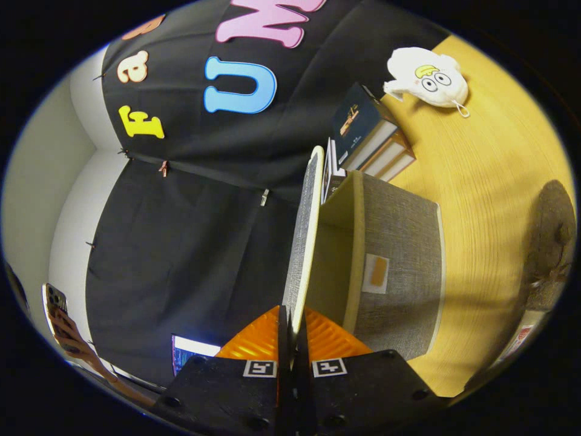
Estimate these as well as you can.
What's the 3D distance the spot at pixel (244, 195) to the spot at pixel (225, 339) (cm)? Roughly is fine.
100 centimetres.

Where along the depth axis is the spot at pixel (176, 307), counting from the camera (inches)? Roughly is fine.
35 inches.

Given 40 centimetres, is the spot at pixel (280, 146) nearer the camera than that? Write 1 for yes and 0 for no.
0

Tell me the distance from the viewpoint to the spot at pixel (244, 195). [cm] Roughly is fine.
122 centimetres.

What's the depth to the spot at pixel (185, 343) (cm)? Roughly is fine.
66 centimetres.

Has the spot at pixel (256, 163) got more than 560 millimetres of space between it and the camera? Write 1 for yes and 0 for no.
1

